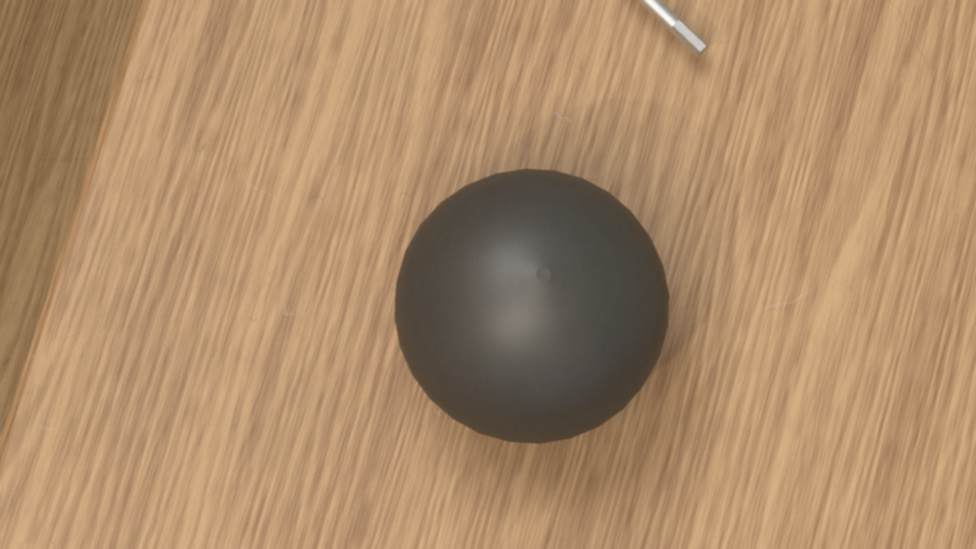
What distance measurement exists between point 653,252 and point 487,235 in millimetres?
43

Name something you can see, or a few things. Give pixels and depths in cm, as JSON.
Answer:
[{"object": "ball", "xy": [531, 306], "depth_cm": 74.7}]

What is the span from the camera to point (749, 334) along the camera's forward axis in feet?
2.680

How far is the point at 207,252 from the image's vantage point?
0.812 meters

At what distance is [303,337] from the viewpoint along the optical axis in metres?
0.809

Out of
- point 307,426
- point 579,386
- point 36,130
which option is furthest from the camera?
point 36,130

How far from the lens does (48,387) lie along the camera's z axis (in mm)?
801

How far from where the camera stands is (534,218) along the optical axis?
29.69 inches

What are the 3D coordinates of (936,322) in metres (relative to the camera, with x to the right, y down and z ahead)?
(0.115, 0.012, 0.821)

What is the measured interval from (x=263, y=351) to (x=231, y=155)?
0.052 m

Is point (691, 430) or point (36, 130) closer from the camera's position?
point (691, 430)

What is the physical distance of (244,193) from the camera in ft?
2.678

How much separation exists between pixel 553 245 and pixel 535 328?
2.0 centimetres

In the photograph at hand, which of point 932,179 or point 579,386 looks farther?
point 932,179

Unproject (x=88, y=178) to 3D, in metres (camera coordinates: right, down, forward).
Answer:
(-0.101, -0.024, 0.815)

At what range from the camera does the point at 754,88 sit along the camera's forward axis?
832 millimetres

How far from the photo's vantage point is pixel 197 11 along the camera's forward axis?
826 millimetres

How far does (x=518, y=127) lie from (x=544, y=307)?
91 millimetres
